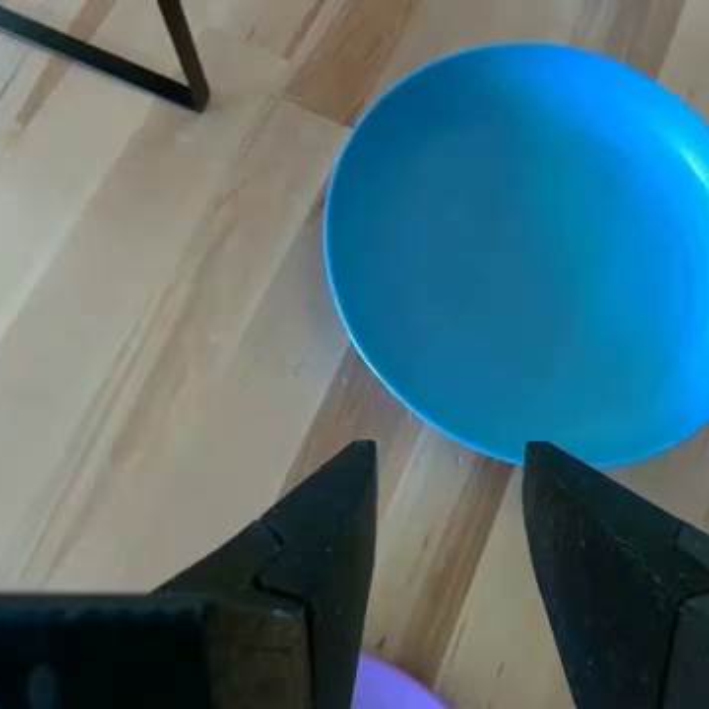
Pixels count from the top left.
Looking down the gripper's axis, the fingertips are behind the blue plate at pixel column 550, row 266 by 201 mm.
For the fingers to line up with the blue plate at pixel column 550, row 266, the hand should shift 60 mm right.
